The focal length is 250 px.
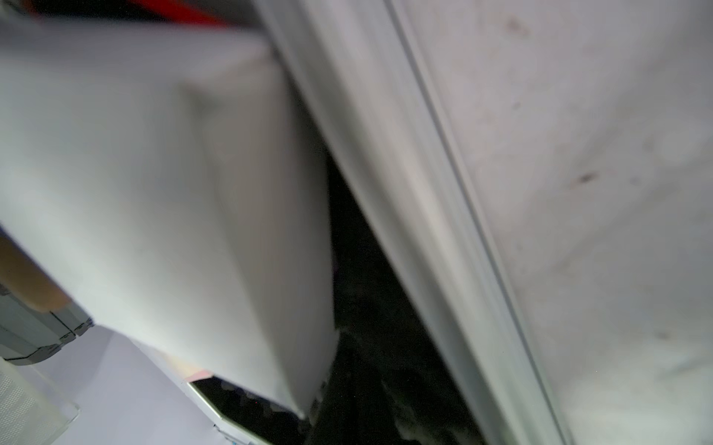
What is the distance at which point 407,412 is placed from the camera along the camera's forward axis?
0.301 ft

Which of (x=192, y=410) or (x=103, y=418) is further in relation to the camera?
(x=192, y=410)

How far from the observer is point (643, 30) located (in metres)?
0.035

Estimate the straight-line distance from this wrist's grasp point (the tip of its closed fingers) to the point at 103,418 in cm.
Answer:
77.8

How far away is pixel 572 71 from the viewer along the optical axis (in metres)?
0.039

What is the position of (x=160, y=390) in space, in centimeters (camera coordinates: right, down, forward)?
(-46.5, 38.7, 60.5)

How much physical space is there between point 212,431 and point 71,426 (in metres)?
0.276

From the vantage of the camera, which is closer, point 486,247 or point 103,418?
point 486,247

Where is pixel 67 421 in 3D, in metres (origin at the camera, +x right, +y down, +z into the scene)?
(-0.557, 0.370, 0.489)

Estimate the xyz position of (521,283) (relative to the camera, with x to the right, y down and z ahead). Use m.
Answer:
(0.042, 0.015, 0.061)

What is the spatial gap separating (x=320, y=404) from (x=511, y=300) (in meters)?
0.057

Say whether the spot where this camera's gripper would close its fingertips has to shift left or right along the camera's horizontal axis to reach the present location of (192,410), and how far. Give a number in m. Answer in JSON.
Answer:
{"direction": "left", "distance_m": 0.403}

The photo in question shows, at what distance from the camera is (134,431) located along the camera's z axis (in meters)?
0.560

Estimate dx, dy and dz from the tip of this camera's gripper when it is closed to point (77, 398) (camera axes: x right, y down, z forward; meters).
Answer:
(-0.580, 0.302, 0.430)

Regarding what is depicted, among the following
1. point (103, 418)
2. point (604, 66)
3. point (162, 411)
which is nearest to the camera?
point (604, 66)

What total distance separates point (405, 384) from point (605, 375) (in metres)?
0.055

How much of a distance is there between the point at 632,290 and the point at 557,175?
1.13 inches

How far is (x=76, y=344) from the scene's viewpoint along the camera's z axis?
548 mm

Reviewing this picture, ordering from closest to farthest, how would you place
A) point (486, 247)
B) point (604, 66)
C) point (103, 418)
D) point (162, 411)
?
point (604, 66), point (486, 247), point (103, 418), point (162, 411)

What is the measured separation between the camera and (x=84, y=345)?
1.820 feet

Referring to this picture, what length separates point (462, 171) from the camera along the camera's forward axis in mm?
53

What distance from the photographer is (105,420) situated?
538mm

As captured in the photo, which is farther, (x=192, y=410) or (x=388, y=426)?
(x=192, y=410)

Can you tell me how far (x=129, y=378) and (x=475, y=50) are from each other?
847mm

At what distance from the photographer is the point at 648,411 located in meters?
0.063

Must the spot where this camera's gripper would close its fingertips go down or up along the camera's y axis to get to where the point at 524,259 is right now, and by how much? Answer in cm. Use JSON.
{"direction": "up", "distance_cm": 4.2}
